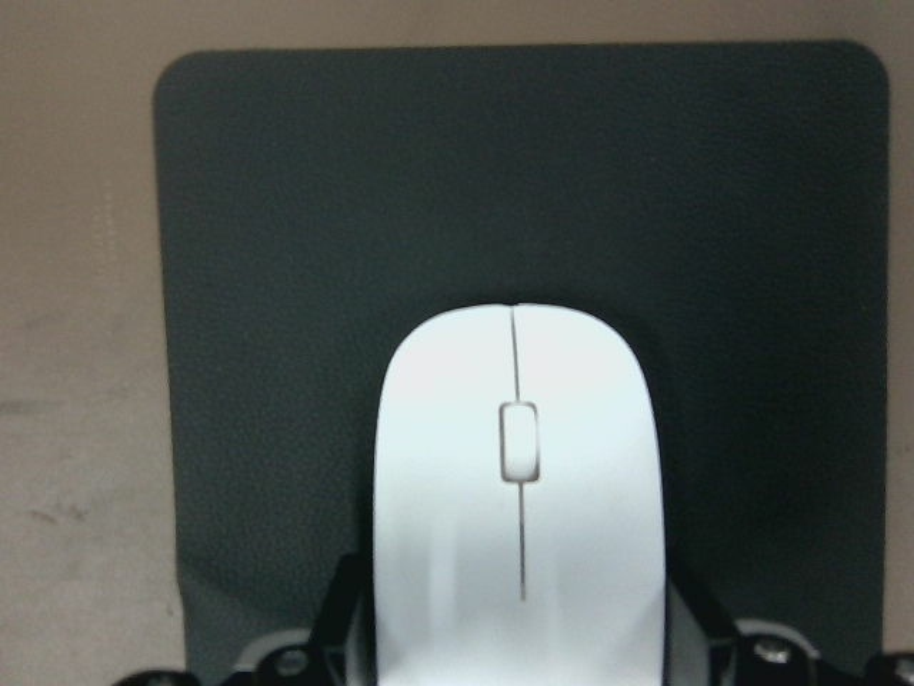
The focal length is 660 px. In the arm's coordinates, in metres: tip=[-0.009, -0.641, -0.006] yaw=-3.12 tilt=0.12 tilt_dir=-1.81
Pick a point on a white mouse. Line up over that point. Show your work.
White mouse: pixel (517, 502)
Where the gripper would land: (508, 582)
Offset right in the image ≈ -0.001 m
Offset up in the image ≈ 0.026 m
Image right, in the arm's axes = (cos(yaw), sin(yaw)) = (cos(-3.12), sin(-3.12)) = (-1.000, -0.022)
Image up, in the arm's axes = (-sin(yaw), cos(yaw)) = (0.022, -1.000)
Move = offset right × image right + offset up × image up = -0.001 × (-1.000, -0.022) + 0.026 × (0.022, -1.000) = (0.002, -0.026) m
Target = tip + move = (-0.009, -0.641) + (0.002, -0.026) = (-0.007, -0.667) m
Length of the move = √(0.002² + (-0.026)²) = 0.026 m
Lined up to begin with (within 0.02 m)? 0.026 ≥ 0.02, so no
